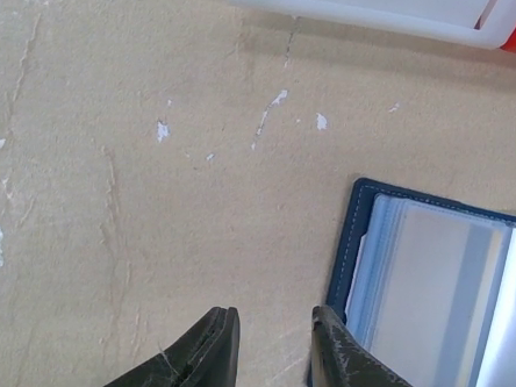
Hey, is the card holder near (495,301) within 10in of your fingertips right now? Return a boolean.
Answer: true
